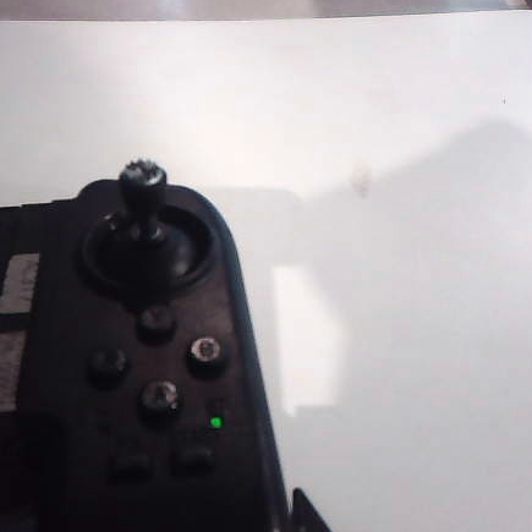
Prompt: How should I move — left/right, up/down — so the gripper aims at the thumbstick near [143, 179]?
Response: left 0.7 cm, then up 4.2 cm

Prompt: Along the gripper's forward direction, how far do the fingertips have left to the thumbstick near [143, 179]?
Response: 3.9 cm

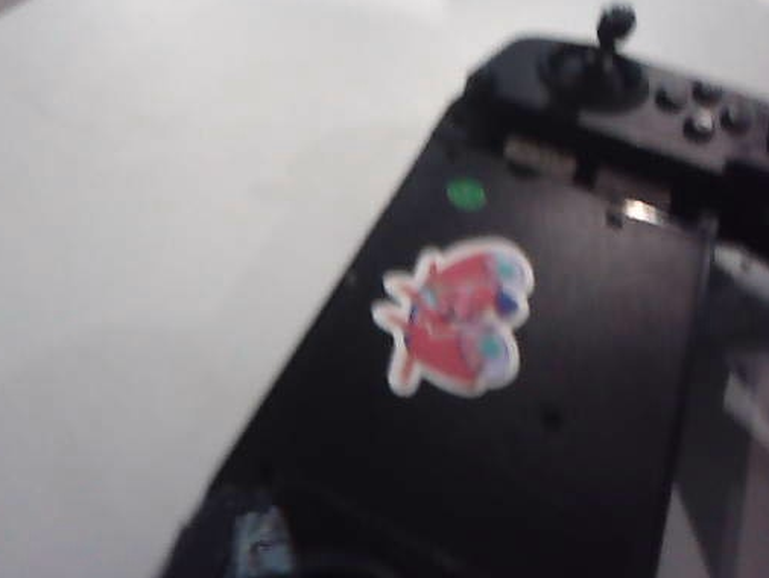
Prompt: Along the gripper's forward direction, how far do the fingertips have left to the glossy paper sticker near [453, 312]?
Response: 7.0 cm

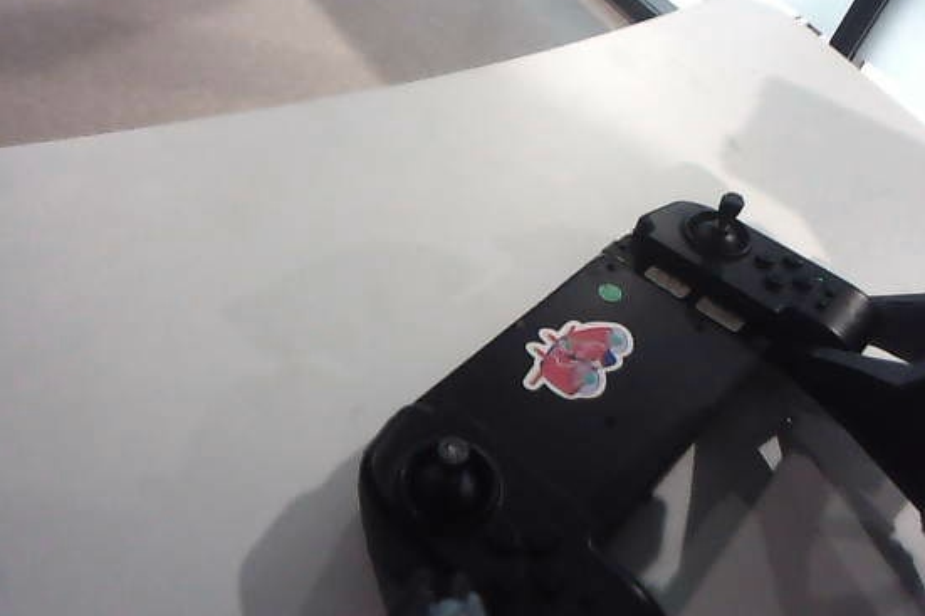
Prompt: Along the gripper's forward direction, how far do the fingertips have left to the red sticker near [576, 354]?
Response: 17.7 cm

